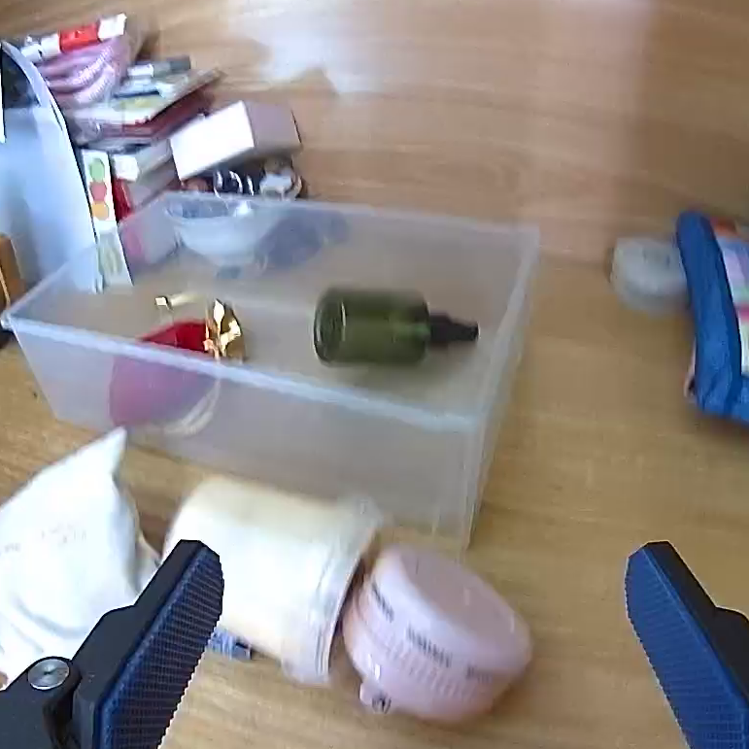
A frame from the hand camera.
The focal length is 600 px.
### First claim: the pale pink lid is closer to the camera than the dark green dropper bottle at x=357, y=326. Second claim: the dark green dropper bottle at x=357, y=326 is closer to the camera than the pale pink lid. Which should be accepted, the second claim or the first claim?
the first claim

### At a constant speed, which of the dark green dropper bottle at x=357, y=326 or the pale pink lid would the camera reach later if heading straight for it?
the dark green dropper bottle

